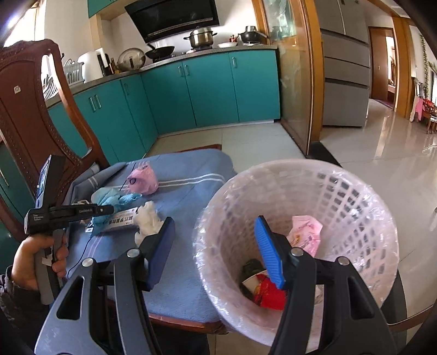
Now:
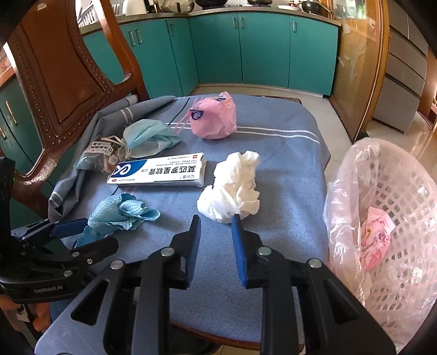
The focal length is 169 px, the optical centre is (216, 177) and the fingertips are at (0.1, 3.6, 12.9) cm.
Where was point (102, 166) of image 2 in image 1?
[80, 222]
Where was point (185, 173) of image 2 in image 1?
[127, 221]
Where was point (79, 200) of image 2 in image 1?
[69, 244]
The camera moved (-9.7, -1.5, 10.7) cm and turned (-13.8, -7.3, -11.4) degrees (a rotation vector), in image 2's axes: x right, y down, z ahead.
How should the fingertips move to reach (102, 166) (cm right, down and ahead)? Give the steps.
Match in image 1: (80, 222)
Lens distortion: too large to triangulate
Depth ≈ 21.1 cm
Right of the camera ≈ -17.3 cm
Down from the camera ≈ -1.6 cm
Offset = (right, down, depth) - fingertips = (-17.3, -1.6, 21.1) - (0.1, 3.6, 12.9) = (-17.4, -5.2, 8.2) cm
Between the fingers? no
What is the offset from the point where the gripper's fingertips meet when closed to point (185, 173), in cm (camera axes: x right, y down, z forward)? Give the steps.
Match in image 1: (127, 221)
Lens distortion: too large to triangulate
Depth ≈ 18.3 cm
Right of the camera = (x - centre x) × depth / focal length = (185 - 216) × 18.3 / 169 = -3.4 cm
Down from the camera = (y - centre y) × depth / focal length = (173 - 177) × 18.3 / 169 = -0.4 cm
Offset = (right, down, depth) - fingertips = (-3.4, -0.4, 18.3) - (0.1, 3.6, 12.9) = (-3.5, -4.0, 5.4) cm
Between the fingers? no
